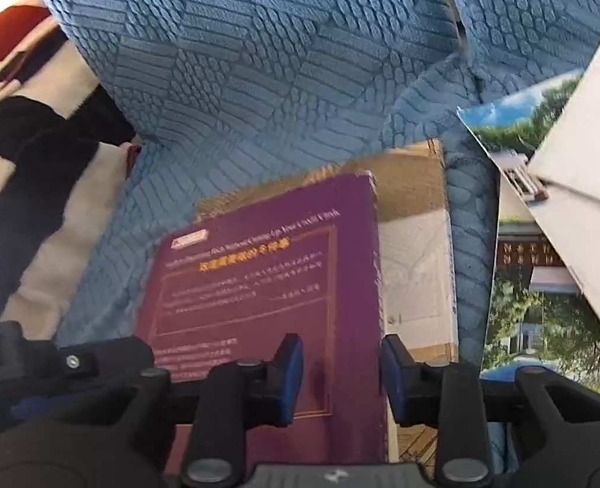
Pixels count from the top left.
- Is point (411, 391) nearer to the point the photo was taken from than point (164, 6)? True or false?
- True
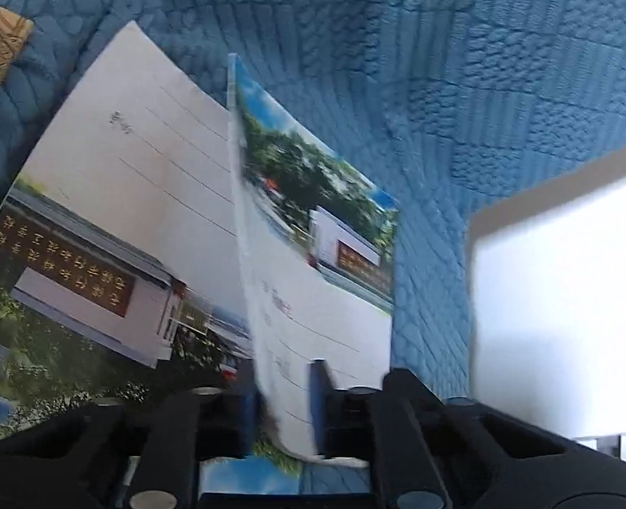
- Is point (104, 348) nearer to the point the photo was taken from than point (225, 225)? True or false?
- True
